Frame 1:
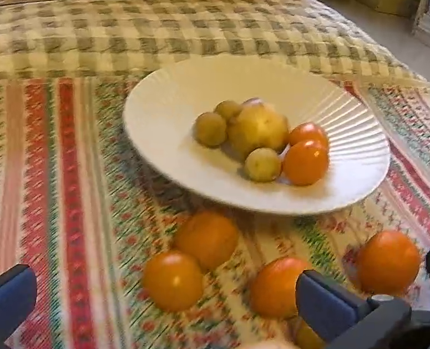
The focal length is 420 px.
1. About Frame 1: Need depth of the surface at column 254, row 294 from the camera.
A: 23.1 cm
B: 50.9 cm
A: 23.1 cm
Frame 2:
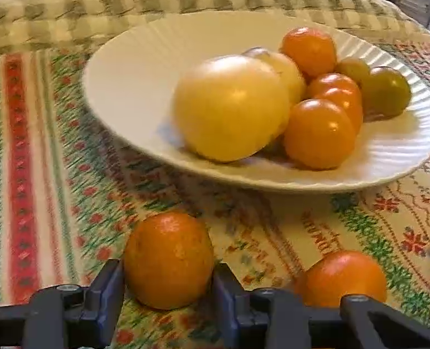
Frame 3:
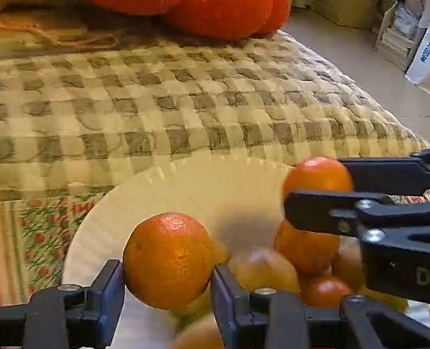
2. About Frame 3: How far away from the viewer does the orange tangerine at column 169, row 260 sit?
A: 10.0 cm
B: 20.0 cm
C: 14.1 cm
C: 14.1 cm
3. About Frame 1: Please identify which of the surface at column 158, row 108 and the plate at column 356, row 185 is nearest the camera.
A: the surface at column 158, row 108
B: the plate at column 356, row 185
B: the plate at column 356, row 185
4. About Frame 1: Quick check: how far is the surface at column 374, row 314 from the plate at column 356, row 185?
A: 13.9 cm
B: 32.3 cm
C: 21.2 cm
C: 21.2 cm
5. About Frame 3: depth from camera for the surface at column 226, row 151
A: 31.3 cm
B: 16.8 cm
A: 31.3 cm
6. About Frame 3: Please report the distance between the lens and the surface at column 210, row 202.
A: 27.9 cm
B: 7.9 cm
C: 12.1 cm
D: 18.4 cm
A: 27.9 cm
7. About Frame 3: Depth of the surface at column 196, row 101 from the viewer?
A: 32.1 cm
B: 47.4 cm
A: 32.1 cm
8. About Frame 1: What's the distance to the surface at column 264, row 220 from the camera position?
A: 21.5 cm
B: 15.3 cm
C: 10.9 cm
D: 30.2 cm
D: 30.2 cm
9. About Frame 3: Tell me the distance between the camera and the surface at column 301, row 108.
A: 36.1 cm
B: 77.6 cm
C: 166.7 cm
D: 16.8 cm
A: 36.1 cm
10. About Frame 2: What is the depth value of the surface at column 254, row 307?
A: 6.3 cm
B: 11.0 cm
B: 11.0 cm
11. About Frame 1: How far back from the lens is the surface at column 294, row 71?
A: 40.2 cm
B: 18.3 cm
A: 40.2 cm
